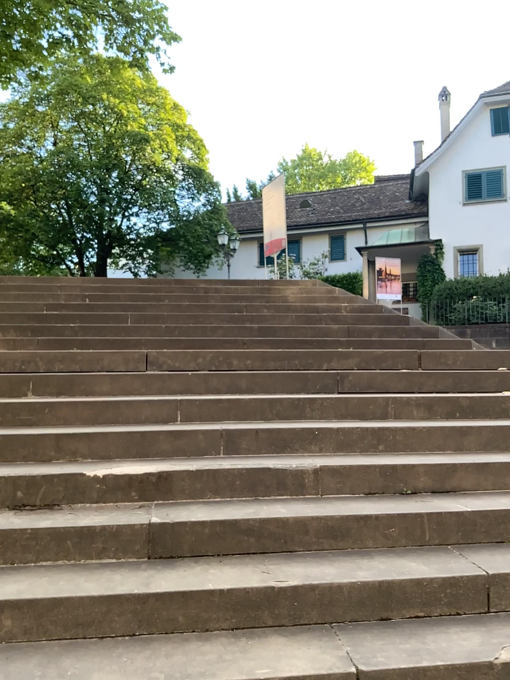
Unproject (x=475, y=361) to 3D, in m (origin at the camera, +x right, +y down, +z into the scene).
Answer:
(1.56, 0.20, 4.02)

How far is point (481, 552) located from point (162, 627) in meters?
1.27

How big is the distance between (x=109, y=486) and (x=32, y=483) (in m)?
0.35

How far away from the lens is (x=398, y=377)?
12.3 ft

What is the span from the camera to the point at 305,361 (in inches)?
155

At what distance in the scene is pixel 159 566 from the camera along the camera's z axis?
6.98ft

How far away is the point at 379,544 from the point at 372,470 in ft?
1.71

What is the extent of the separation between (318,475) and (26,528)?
1329mm

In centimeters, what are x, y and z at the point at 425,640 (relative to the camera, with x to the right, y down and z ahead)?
(57, 102, 189)

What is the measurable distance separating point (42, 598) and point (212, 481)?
993 mm

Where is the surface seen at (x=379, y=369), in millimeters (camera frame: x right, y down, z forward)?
(851, 248, 3854)

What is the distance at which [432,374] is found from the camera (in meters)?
3.80

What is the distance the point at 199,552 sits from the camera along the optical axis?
226 cm

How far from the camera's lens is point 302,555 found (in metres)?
2.27

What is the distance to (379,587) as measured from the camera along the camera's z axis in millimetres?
2031

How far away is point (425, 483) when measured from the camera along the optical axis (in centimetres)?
271

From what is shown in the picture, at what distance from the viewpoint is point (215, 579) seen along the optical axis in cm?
200
